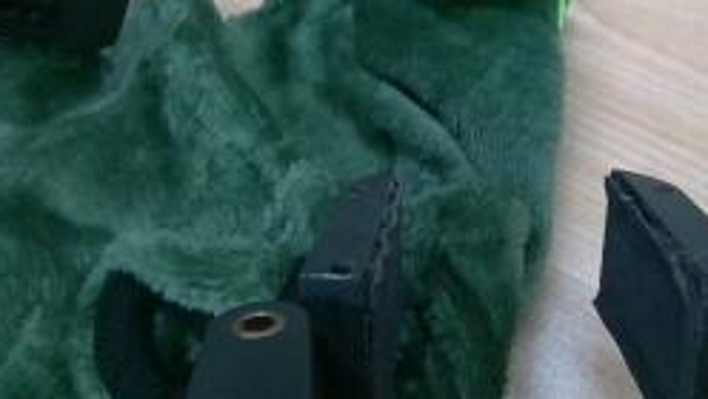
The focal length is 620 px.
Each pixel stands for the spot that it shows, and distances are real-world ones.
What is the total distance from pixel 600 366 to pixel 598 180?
4.3cm

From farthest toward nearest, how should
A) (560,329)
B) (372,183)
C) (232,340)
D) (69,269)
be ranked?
(69,269) → (560,329) → (372,183) → (232,340)

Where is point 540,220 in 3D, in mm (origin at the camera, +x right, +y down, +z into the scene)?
(33, 4, 106)

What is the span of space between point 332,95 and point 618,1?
0.278 ft

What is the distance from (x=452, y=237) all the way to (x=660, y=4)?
11.6 cm

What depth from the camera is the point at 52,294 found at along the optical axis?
5.66 inches

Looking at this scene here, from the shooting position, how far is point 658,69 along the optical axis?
5.83 inches

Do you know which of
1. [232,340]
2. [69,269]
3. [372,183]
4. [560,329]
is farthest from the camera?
[69,269]

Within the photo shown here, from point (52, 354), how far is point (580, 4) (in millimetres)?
152

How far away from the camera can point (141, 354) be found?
0.327 ft

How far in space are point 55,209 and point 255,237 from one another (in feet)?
0.19

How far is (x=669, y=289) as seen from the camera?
7.7 centimetres

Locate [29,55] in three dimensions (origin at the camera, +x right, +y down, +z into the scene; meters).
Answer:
(-0.079, -0.036, 0.167)

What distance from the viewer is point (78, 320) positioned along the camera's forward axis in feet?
0.43

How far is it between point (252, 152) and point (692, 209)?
0.318 ft

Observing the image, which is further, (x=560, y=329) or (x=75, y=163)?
(x=75, y=163)

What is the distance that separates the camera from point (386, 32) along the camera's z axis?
5.83 inches

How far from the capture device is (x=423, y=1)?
5.87 inches

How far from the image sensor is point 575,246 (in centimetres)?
13.3

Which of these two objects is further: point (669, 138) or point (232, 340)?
point (669, 138)

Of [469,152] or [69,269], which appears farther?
[69,269]

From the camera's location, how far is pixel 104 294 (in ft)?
0.43

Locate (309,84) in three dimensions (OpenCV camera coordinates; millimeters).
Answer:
(-10, -29, 159)
